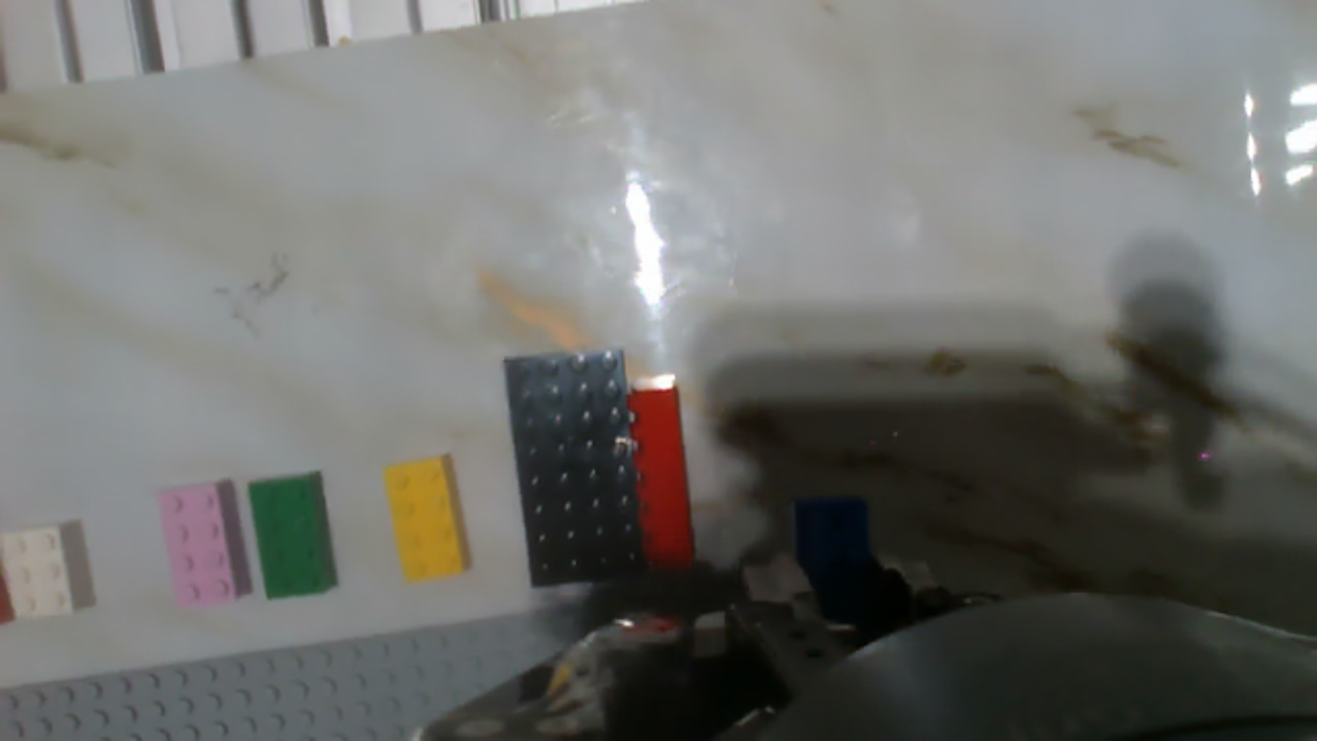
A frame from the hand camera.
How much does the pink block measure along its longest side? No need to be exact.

3cm

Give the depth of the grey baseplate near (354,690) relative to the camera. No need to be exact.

26cm

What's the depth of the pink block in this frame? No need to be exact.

25cm

